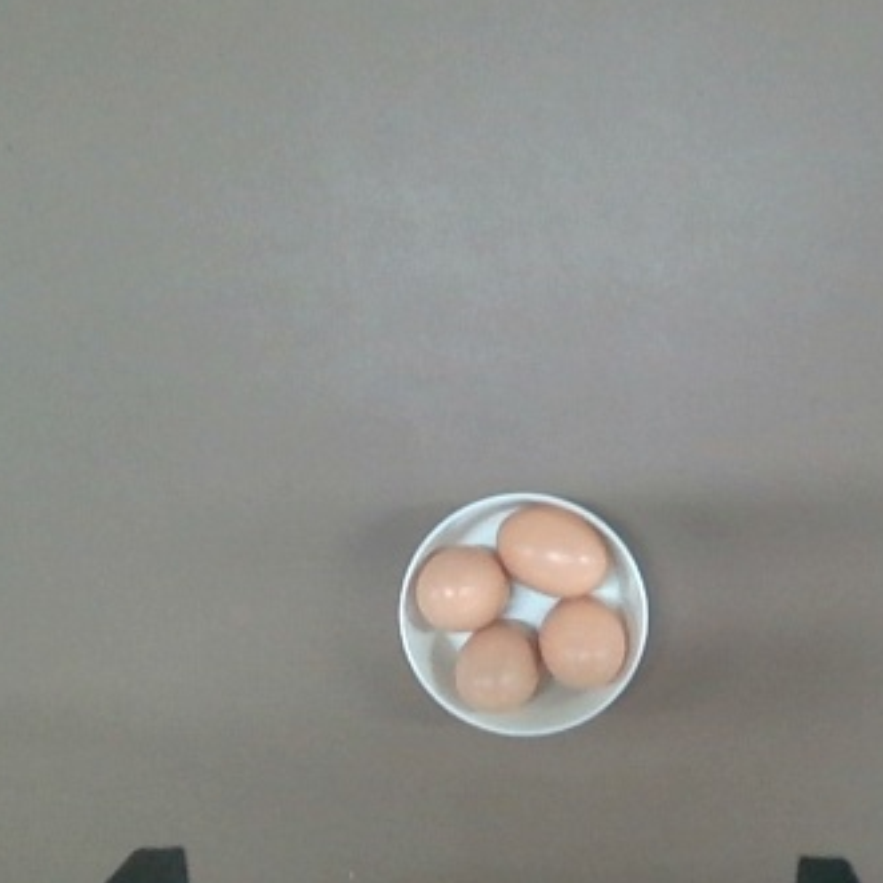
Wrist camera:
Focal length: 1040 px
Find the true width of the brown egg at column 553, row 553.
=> 0.056 meters
